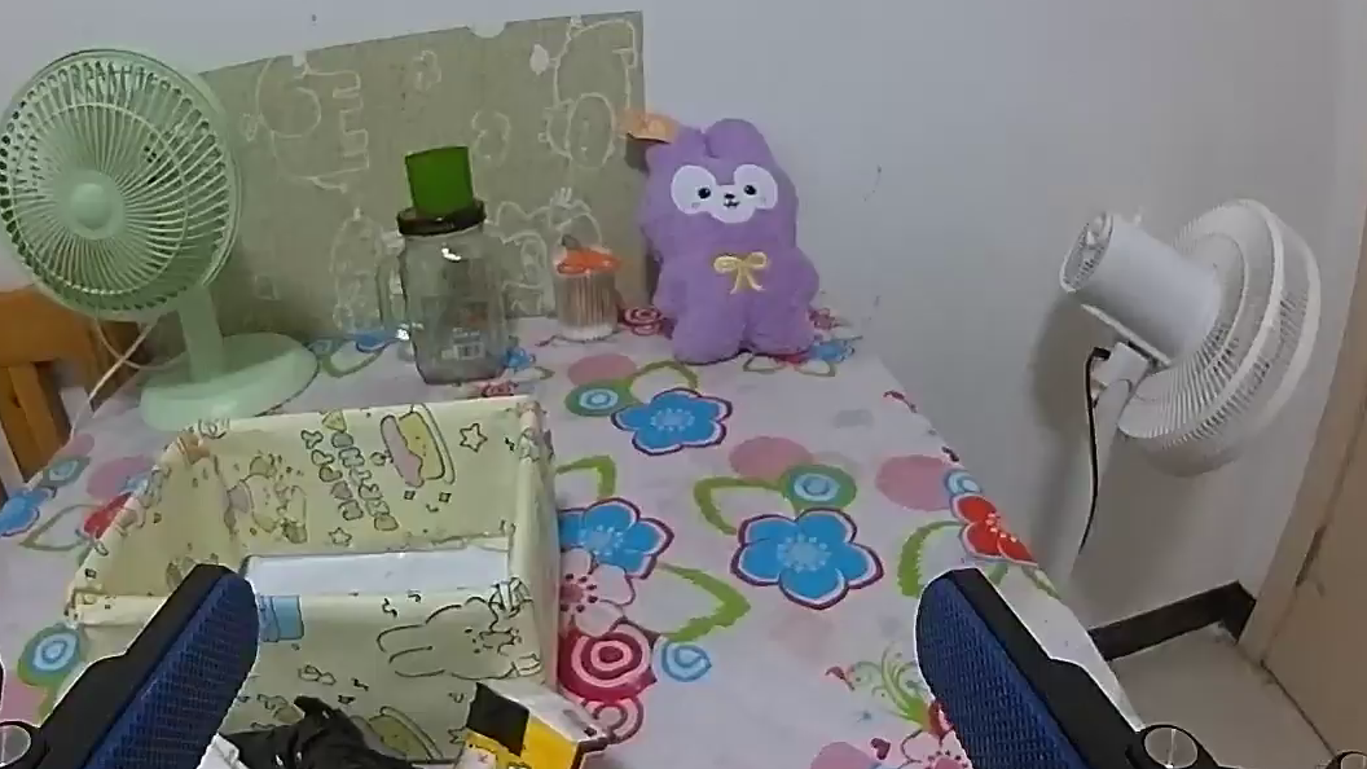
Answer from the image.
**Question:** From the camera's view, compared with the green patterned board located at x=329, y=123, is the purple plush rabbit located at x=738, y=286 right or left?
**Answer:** right

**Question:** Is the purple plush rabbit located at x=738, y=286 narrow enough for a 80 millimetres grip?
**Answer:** No

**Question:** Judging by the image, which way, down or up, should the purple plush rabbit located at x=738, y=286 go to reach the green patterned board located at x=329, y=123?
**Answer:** up

